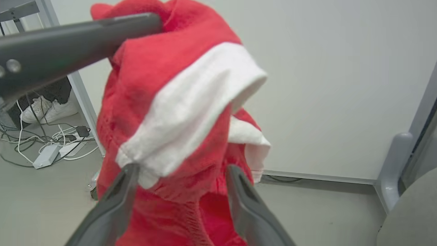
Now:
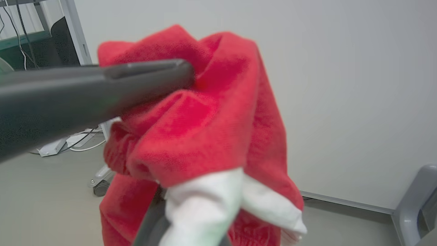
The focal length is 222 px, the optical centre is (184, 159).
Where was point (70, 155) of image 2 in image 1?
[64, 164]
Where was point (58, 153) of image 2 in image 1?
[51, 164]
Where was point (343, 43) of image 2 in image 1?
[309, 29]
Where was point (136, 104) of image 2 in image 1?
moved
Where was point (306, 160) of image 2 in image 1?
[289, 142]
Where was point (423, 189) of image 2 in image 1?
[399, 156]
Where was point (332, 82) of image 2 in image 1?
[304, 66]
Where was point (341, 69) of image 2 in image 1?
[310, 53]
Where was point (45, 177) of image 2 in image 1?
[41, 187]
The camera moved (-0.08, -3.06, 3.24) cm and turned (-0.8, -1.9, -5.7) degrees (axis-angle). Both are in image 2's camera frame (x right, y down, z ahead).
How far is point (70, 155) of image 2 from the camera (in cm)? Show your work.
Match in image 1: (64, 164)
Lens distortion: small
With the camera's turn undone = (64, 164) rotated by (0.8, 1.9, 5.7) degrees = (74, 149)
Disparity in y = 149 − 155 = -6 px, too small to triangulate
Depth by eye ≈ 113.4 cm
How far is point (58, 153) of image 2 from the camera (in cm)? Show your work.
Match in image 1: (51, 164)
Lens distortion: small
With the camera's turn undone = (51, 164) rotated by (0.8, 1.9, 5.7) degrees = (61, 148)
Disparity in y = 148 − 153 = -5 px, too small to triangulate
Depth by eye ≈ 116.3 cm
